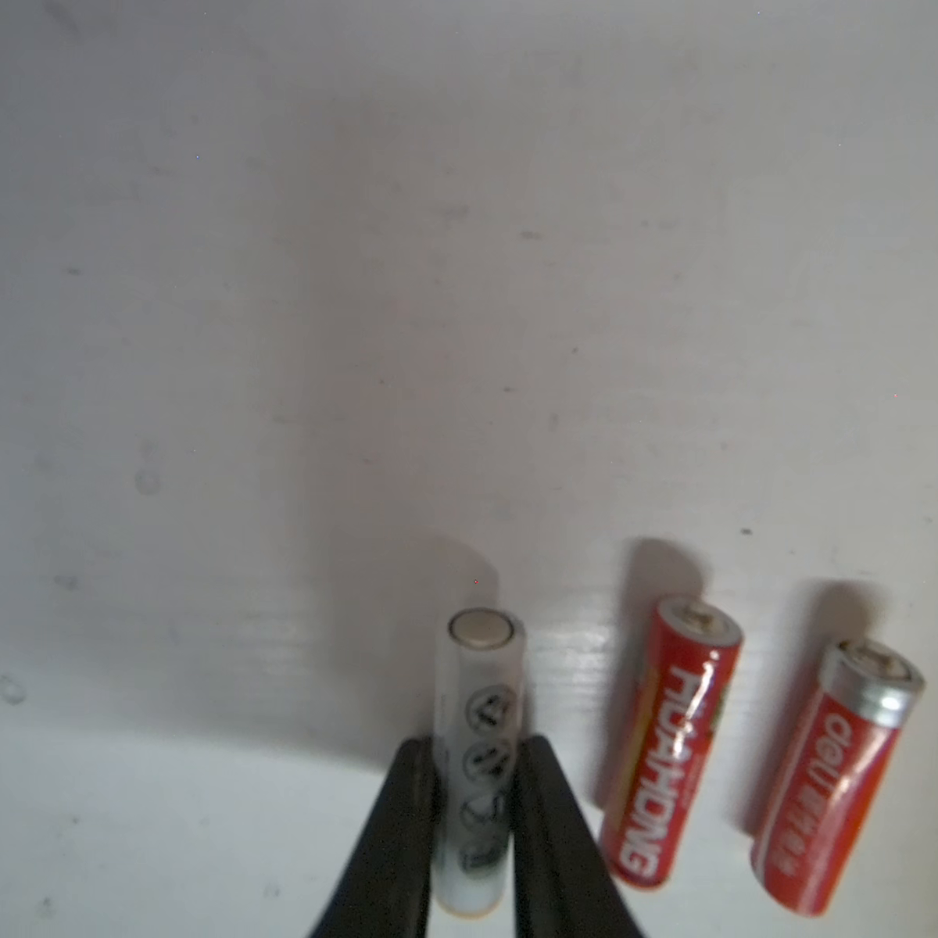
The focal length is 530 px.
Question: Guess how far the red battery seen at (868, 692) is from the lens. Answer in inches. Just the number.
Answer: 3.2

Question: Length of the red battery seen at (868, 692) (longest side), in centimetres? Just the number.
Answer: 4.8

